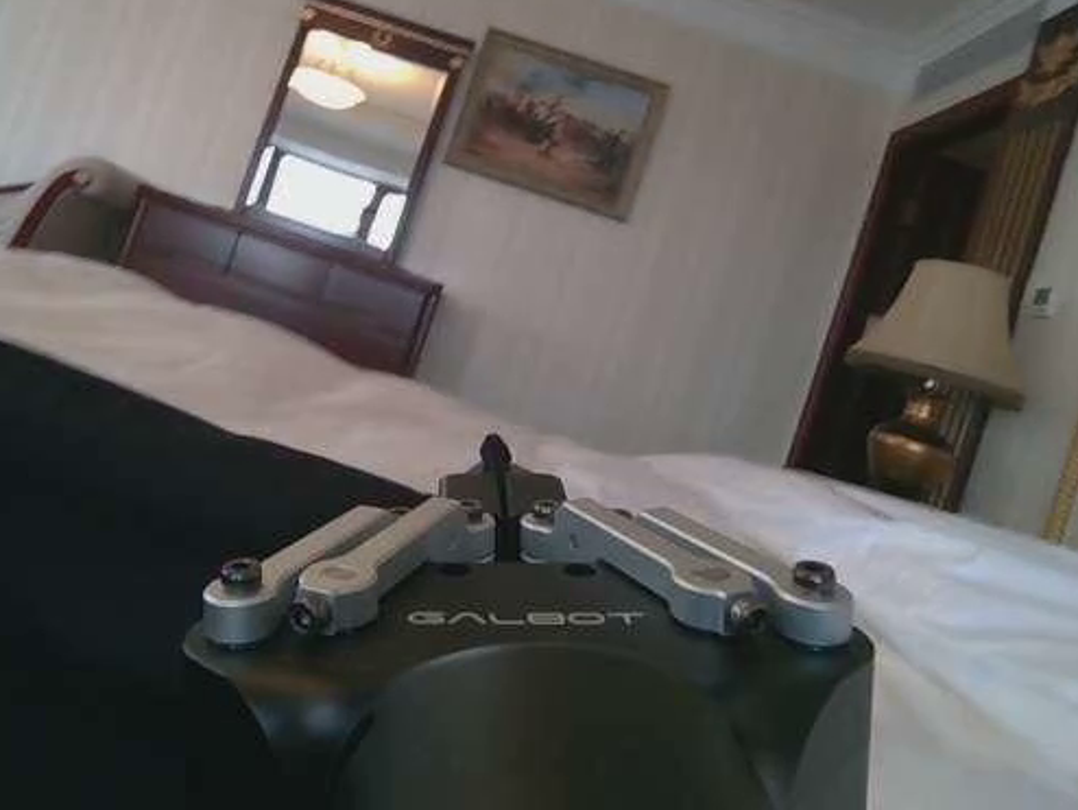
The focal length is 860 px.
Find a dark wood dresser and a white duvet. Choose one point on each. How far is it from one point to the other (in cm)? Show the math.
Dark wood dresser: at (356, 306), depth ≈ 308.5 cm
White duvet: at (1020, 647), depth ≈ 55.2 cm
Gap across the image ≈ 74.6 cm
Depth gap = 308.5 - 55.2 = 253.3 cm
Total distance = √(gap across the image² + depth gap²) = √(74.6² + 253.3²) = 264.1 cm
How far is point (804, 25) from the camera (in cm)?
361.9
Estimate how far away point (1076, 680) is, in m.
0.493
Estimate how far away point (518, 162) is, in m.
3.588
